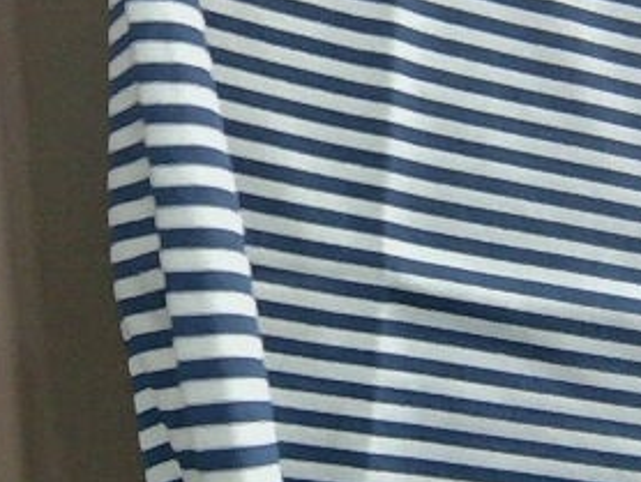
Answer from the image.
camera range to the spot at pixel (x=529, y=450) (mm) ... 214
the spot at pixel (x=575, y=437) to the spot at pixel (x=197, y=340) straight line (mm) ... 99
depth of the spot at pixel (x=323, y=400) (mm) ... 198
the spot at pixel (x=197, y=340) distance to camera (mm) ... 149
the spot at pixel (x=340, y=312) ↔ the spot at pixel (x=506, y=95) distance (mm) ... 55
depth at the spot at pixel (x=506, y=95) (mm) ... 214
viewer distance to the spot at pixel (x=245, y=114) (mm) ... 193
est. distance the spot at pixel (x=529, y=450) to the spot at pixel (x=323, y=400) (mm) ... 43
